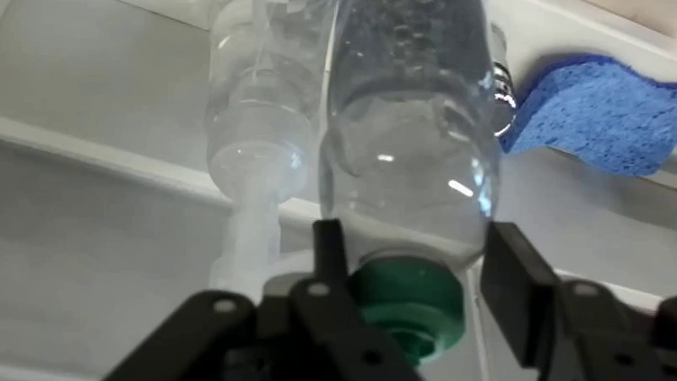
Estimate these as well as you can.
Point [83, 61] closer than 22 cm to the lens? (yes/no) no
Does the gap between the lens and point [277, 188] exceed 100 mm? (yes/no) yes
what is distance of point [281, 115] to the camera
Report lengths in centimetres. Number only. 23.8
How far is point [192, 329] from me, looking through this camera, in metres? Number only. 0.108
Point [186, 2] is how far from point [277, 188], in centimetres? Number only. 16.0
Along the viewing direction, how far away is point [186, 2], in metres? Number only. 0.335
